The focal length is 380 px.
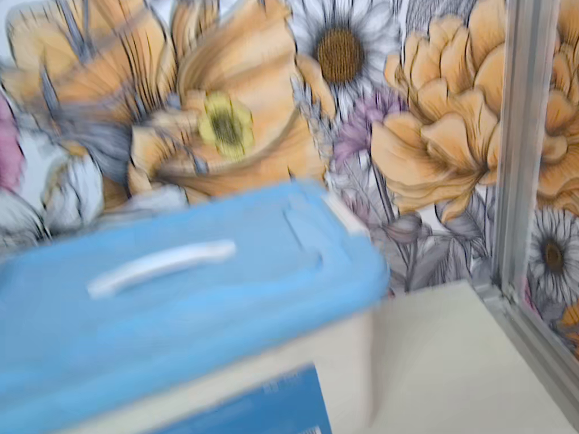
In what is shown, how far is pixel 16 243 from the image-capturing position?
0.52 meters

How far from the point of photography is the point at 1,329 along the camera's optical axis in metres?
0.31

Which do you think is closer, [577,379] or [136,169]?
[577,379]

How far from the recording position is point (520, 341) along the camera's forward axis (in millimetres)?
410

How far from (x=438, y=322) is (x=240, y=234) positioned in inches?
10.66

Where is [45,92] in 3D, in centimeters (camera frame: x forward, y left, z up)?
(46.2, 23.2, 11.2)

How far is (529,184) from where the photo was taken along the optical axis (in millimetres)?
443

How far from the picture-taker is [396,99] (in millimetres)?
458

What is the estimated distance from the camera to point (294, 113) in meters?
0.47

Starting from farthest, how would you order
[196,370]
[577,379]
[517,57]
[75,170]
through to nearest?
[75,170]
[517,57]
[577,379]
[196,370]

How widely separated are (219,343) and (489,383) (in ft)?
0.94

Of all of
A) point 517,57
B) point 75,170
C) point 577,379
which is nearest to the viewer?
point 577,379

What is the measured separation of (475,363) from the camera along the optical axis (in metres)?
0.38

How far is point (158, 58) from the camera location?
1.471 feet

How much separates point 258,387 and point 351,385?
79 mm

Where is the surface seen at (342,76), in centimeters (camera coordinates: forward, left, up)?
(45.0, -6.4, 14.8)

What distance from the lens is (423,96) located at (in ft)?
1.50

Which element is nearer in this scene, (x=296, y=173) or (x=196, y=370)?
(x=196, y=370)

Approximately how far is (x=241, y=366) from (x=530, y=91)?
41.9cm

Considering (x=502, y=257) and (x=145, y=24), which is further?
(x=502, y=257)

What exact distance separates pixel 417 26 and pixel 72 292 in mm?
410

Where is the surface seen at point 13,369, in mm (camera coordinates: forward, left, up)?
(267, 161, -87)

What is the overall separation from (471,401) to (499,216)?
0.861 ft
